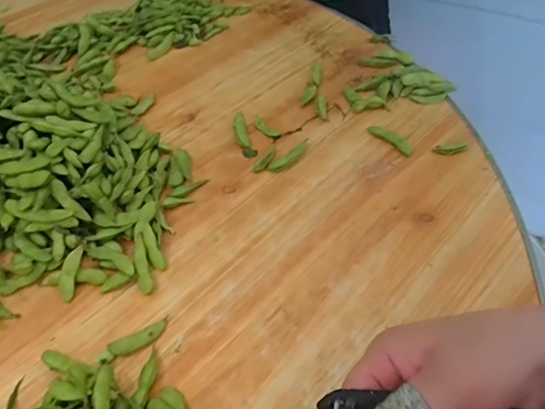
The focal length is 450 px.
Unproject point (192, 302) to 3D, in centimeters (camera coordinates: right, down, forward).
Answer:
(-6.2, 7.5, 34.8)

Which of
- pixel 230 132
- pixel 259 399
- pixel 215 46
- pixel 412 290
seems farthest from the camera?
pixel 215 46

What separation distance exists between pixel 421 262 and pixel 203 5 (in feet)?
1.74

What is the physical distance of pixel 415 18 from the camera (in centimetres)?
118.8

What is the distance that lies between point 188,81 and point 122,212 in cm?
22.8

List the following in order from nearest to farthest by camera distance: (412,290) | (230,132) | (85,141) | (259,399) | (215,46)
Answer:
(259,399) → (412,290) → (85,141) → (230,132) → (215,46)

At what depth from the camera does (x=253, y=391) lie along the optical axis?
30.2 cm

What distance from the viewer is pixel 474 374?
21.6cm

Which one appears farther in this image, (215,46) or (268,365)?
(215,46)

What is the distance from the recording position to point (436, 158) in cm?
44.7

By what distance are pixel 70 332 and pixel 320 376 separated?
18.5cm

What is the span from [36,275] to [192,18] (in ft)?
1.46

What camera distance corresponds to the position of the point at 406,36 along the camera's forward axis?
1.28 meters

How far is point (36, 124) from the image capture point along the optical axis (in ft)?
1.28

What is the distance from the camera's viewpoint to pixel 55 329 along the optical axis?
0.34 metres

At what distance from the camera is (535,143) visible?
1184 millimetres

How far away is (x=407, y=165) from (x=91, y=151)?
290mm

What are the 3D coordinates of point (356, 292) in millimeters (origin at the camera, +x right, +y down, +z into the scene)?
(64, 68, 348)

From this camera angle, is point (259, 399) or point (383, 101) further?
point (383, 101)

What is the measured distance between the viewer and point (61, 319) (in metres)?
0.34

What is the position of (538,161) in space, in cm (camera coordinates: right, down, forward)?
(70.5, -11.5, 120.1)

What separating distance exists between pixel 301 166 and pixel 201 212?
0.363ft

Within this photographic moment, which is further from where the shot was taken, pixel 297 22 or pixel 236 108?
pixel 297 22
